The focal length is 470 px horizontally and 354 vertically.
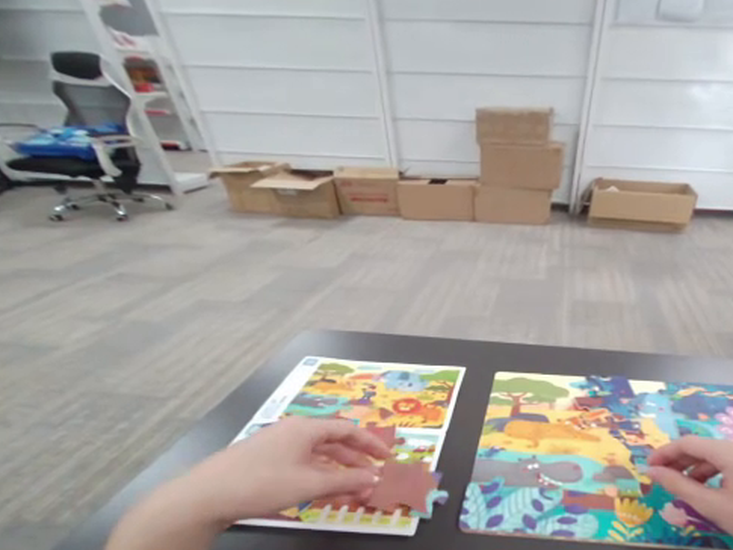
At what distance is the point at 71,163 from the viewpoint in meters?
3.164

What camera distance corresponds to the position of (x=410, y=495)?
0.320 metres

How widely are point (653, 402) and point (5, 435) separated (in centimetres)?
164.6

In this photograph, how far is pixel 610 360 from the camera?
1.335 meters

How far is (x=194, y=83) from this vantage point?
10.807 ft

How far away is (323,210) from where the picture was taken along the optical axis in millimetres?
3059

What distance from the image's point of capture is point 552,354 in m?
1.395

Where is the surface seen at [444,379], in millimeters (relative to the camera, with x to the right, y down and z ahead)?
(78, 142, 475)

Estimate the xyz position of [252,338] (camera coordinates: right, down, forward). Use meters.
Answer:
(-0.366, 0.299, 1.764)

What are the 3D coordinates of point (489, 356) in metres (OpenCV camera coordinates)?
(0.389, 0.342, 1.454)

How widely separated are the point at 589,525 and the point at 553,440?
10.2 cm

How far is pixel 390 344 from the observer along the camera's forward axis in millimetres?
1593

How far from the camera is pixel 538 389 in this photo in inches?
16.99

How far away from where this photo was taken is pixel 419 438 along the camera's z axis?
39.2 cm
